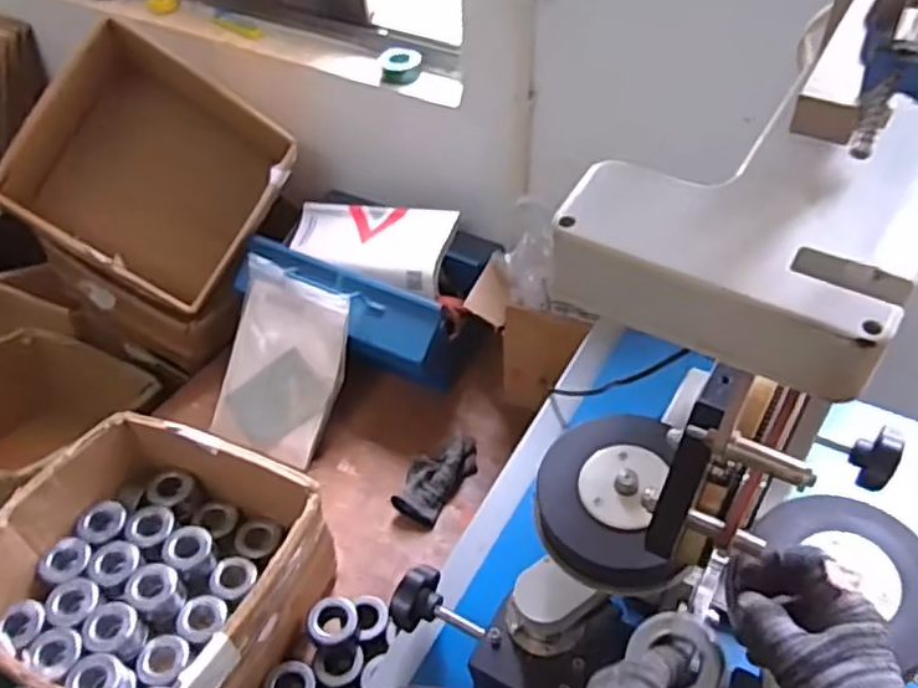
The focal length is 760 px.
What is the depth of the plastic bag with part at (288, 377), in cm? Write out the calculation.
Edges: (303, 280), (263, 455)
Physical size ≈ 27.0 cm
Size in the image = sqrt((303 - 263)^2 + (455 - 280)^2) = 180 px
Depth = focal length * physical size / size in the image = 760 * 27.0 / 180 = 114.0 cm
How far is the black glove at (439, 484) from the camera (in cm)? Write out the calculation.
Edges: (469, 437), (406, 521)
Physical size ≈ 15.2 cm
Size in the image = sqrt((469 - 406)^2 + (521 - 437)^2) = 105 px
Depth = focal length * physical size / size in the image = 760 * 15.2 / 105 = 110.0 cm
